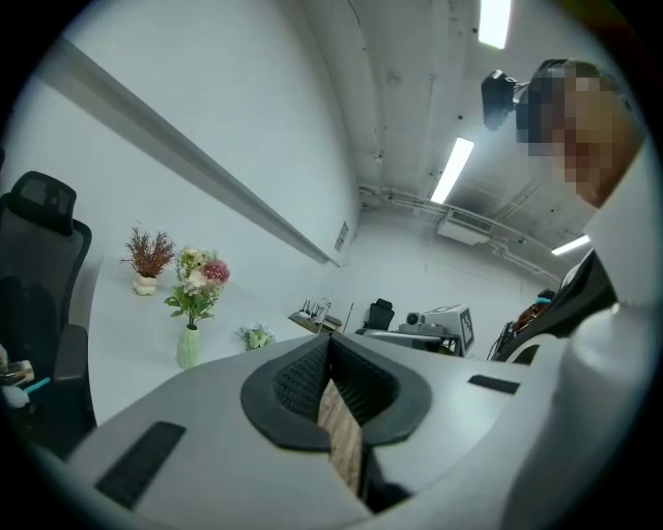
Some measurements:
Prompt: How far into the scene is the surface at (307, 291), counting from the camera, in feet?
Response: 8.8

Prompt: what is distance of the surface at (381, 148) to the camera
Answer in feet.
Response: 6.1

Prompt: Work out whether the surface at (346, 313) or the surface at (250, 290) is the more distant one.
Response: surface at (346, 313)

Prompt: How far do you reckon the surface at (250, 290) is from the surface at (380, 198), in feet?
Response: 9.6

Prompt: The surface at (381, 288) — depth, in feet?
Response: 10.2

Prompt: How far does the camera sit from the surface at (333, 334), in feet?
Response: 0.3

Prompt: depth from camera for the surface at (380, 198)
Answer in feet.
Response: 10.0

